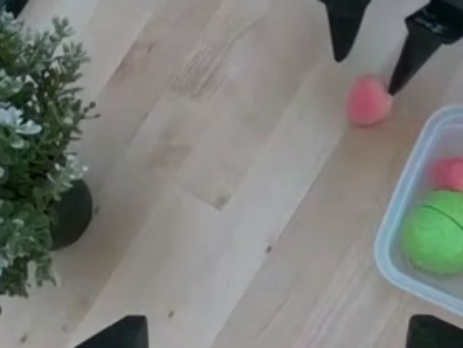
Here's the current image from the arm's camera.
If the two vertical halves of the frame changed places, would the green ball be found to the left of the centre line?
Yes
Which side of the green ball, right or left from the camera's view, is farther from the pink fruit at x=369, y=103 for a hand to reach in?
Right
